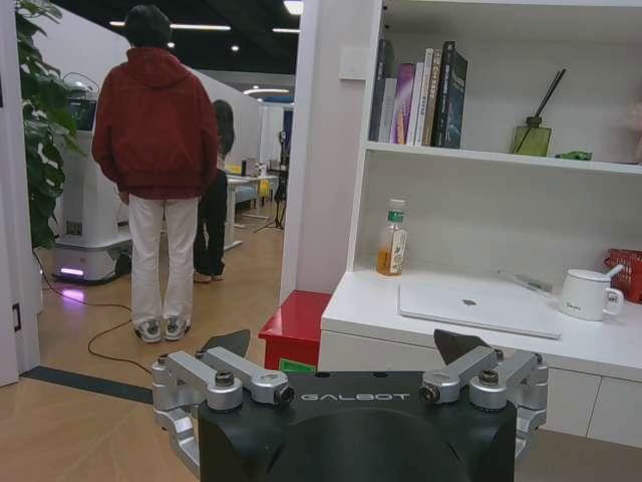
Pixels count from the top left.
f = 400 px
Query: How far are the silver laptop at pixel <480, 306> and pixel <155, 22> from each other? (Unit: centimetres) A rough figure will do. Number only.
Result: 181
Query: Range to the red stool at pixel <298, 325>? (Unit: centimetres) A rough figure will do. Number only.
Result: 108
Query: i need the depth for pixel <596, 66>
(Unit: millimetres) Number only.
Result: 1075
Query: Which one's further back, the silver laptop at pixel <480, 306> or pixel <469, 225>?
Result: pixel <469, 225>
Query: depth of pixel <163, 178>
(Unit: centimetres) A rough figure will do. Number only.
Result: 191
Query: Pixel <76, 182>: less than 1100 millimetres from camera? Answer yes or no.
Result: No.
